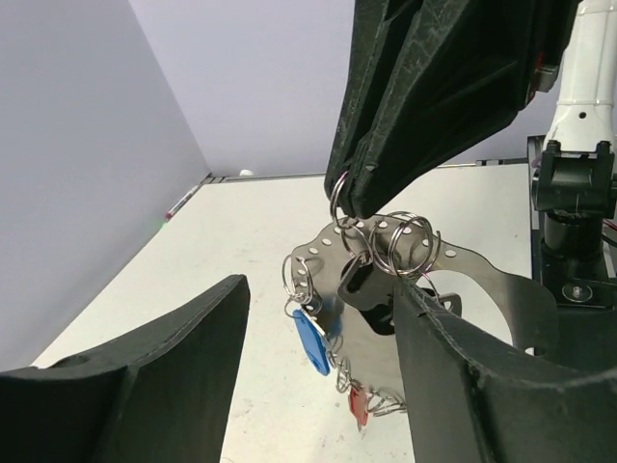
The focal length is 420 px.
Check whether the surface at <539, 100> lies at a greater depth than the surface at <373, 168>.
Yes

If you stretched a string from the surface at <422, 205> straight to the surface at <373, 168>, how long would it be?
Around 58.0cm.

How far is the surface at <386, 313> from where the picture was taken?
Close to 16.2cm.

